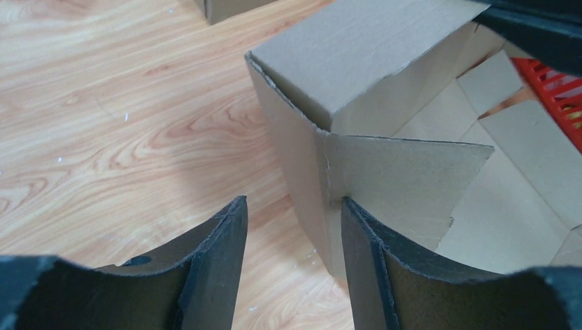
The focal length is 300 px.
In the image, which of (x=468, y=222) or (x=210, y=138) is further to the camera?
(x=468, y=222)

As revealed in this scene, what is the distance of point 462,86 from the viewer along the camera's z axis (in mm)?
358

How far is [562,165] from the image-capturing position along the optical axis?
361mm

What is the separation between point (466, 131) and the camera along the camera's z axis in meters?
0.356

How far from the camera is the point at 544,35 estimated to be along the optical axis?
5.40 inches

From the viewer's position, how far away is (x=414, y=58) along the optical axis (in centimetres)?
12.3

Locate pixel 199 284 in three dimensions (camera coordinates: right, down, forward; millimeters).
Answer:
(-23, 29, 75)

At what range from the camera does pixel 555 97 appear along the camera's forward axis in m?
0.391

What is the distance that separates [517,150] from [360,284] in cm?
37.2

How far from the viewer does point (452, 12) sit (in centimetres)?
13.6

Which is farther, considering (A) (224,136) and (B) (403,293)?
(A) (224,136)

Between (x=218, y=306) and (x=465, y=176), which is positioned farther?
(x=465, y=176)

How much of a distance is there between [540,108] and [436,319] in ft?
1.444

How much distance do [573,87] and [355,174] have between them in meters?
0.410

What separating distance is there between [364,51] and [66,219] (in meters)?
0.267

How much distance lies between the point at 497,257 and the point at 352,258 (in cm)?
30.2

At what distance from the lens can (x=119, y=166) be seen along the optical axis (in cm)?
27.1

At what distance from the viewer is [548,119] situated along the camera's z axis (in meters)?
0.368

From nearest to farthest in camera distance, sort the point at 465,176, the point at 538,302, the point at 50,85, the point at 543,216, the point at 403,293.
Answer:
1. the point at 538,302
2. the point at 403,293
3. the point at 465,176
4. the point at 50,85
5. the point at 543,216

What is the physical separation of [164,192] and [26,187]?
0.107 meters

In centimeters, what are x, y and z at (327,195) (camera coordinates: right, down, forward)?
(1.8, 1.5, 14.9)

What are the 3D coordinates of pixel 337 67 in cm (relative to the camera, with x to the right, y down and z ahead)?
(1.9, -4.0, 12.6)

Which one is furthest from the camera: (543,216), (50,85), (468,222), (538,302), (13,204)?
(543,216)
